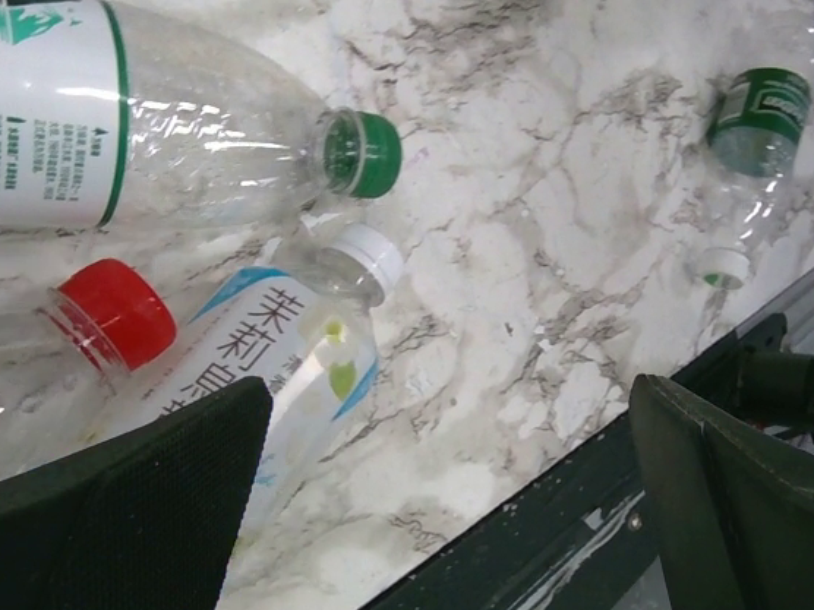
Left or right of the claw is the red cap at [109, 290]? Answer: Left for the red cap at [109, 290].
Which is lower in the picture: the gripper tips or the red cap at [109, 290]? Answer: The gripper tips are lower in the picture.
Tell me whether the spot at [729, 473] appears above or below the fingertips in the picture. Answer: The spot at [729, 473] appears below the fingertips in the picture.
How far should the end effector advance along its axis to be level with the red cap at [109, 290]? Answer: Around 1.4 in to go.
